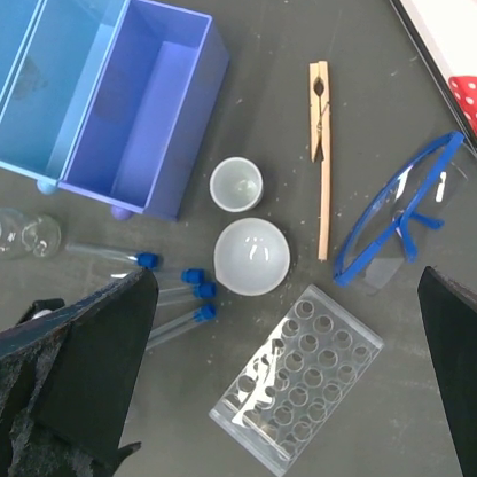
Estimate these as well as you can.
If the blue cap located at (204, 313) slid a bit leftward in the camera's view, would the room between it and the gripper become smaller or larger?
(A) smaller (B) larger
(B) larger
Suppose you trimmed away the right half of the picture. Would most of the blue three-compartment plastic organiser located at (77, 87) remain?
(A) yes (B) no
(A) yes
